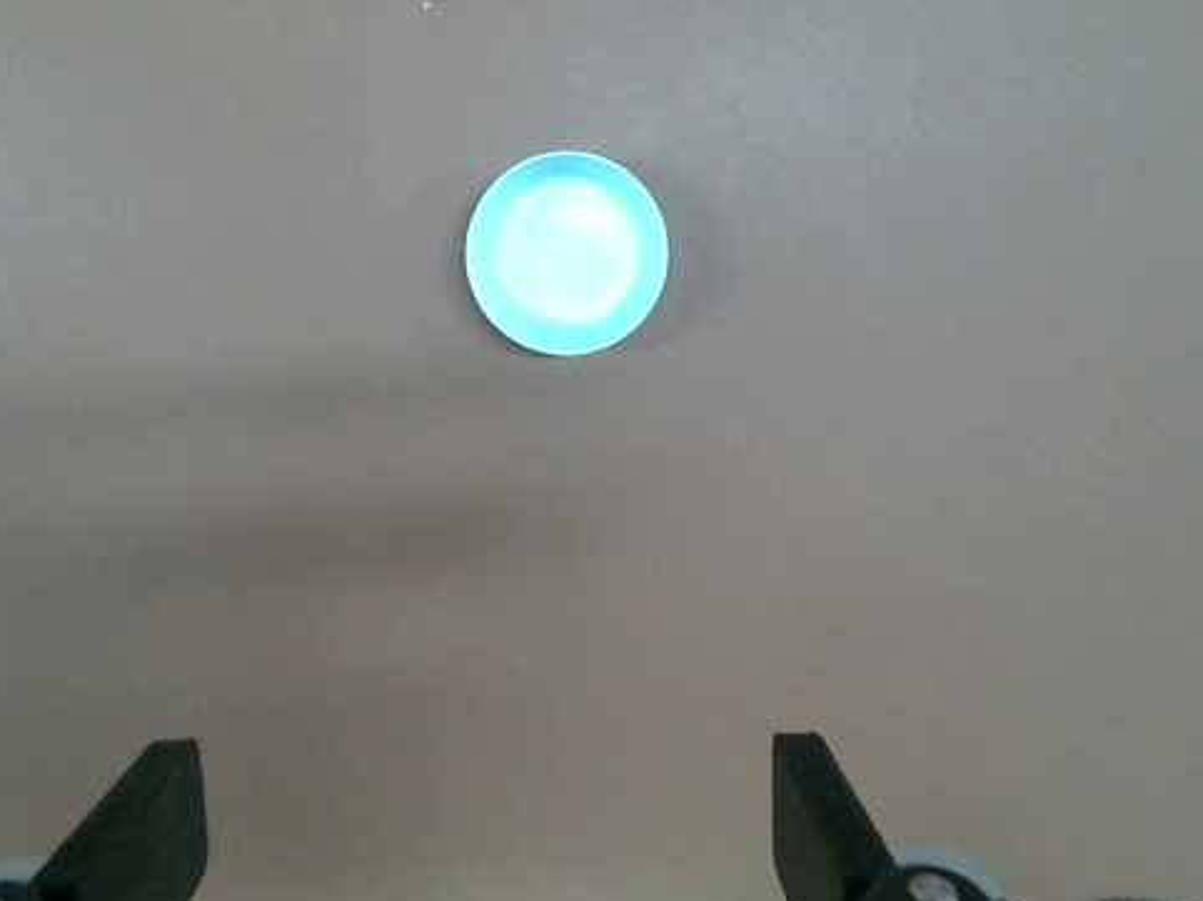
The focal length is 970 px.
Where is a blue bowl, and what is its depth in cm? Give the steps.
Location: (567, 253)
Edge pixels: (474, 299), (658, 208)
Size in the image = √((658 − 474)² + (299 − 208)²) = 205 px
Actual size ≈ 12.5 cm
Distance = focal length × actual size / size in the image = 970 × 12.5 / 205 = 59.1 cm
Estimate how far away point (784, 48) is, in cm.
58.4
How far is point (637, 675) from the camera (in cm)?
66.5
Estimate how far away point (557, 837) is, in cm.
69.3
